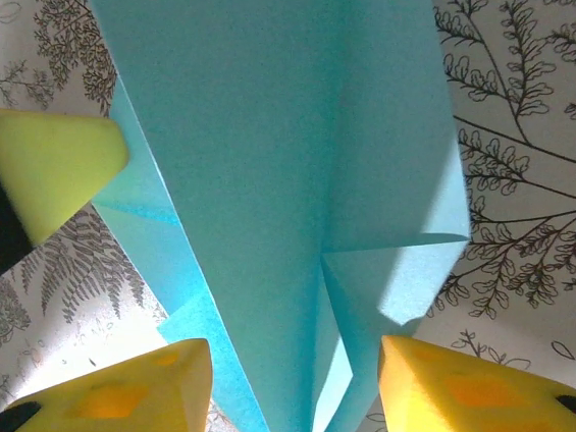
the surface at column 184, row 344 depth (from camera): 86 mm
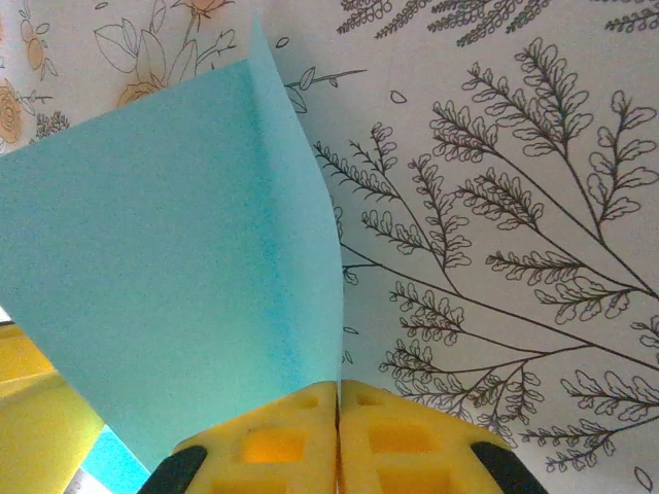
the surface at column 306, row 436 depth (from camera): 68 mm
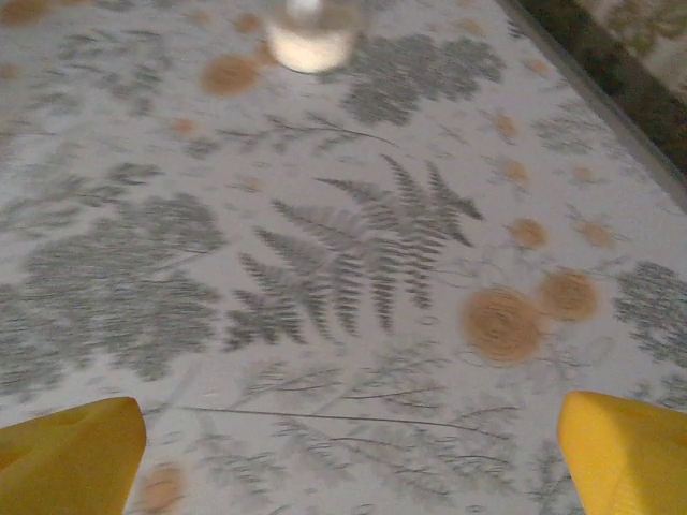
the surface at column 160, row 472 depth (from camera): 183 mm
